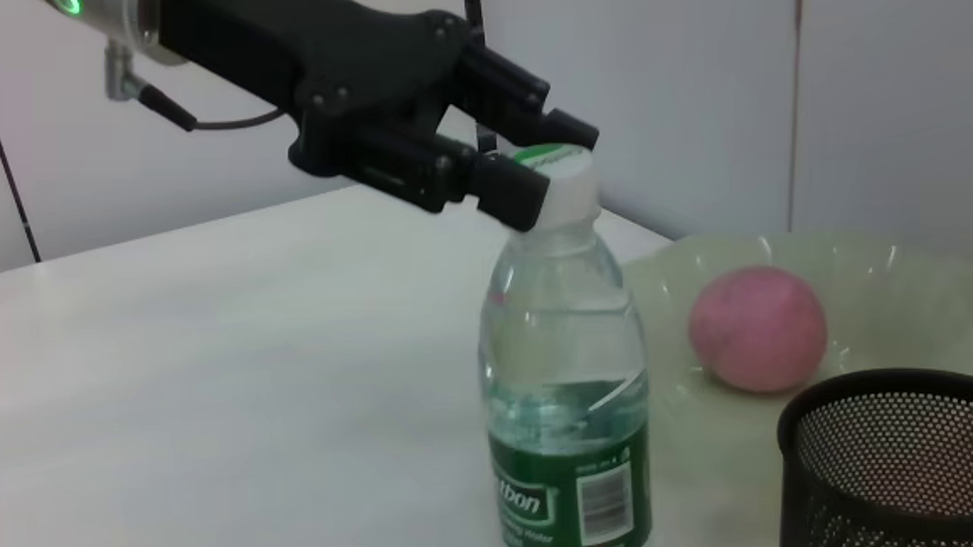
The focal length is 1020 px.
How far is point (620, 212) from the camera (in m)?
0.80
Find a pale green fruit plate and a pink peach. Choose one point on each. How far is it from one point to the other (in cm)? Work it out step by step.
Pale green fruit plate: at (839, 283), depth: about 54.7 cm
Pink peach: at (760, 332), depth: about 49.9 cm
Offset in the image plane: about 6.3 cm
Depth offset = 54.7 - 49.9 = 4.8 cm
Distance = sqrt(offset in the image plane^2 + depth offset^2) = sqrt(6.3^2 + 4.8^2) = 7.9 cm
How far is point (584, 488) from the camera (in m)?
0.36
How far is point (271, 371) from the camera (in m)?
0.62
